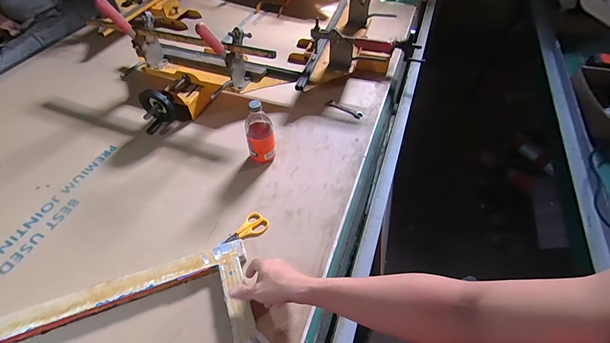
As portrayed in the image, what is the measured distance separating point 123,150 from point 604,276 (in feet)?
3.034

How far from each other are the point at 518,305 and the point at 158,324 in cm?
55.1

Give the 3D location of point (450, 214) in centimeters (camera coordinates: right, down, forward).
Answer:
(89.2, 26.2, 186.2)

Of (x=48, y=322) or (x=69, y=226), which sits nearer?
(x=48, y=322)

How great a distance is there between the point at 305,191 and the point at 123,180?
0.440 m

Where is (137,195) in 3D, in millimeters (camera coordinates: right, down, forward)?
(-387, 55, 702)

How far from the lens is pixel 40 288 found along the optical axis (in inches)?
22.77

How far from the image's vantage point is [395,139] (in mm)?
876

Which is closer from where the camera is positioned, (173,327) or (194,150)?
(173,327)

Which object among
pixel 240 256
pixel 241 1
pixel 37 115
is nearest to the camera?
pixel 240 256

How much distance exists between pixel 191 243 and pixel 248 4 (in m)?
1.156

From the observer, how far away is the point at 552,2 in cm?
115.9

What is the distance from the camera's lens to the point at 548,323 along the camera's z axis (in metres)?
0.278

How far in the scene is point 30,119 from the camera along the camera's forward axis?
2.862 ft

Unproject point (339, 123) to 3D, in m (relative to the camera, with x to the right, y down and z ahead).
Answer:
(0.096, -0.134, 0.855)

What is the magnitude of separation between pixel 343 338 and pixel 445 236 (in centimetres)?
152.4

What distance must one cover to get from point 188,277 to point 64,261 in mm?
272

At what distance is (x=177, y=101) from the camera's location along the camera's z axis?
0.823 metres

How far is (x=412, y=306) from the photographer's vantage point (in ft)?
1.342

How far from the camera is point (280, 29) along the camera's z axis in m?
1.219

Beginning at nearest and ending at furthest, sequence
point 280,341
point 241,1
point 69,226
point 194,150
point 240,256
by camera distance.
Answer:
point 280,341 → point 240,256 → point 69,226 → point 194,150 → point 241,1

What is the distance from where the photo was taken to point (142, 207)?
68.2cm

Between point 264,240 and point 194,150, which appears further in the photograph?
point 194,150
